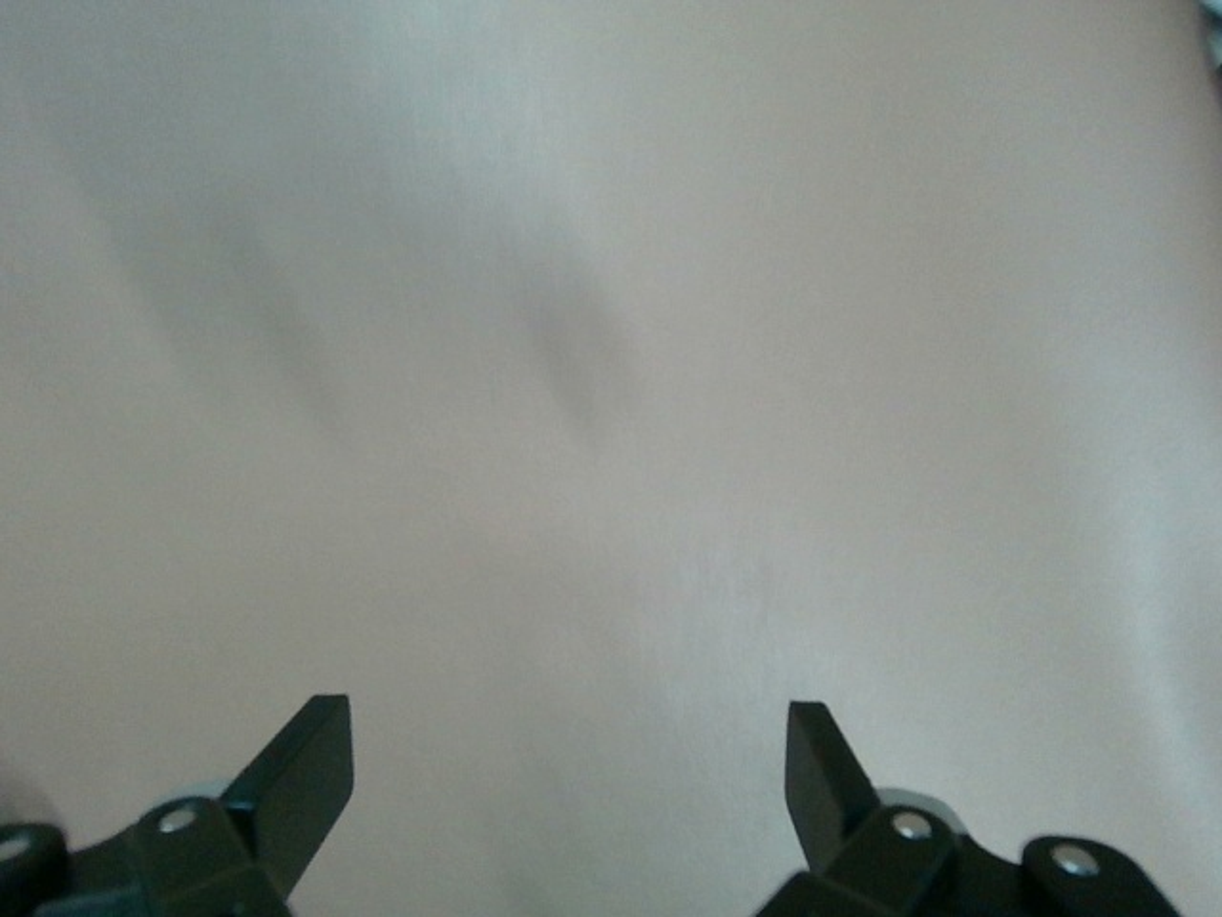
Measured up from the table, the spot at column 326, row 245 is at 0.000 meters.
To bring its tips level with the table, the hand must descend 0.143 meters.
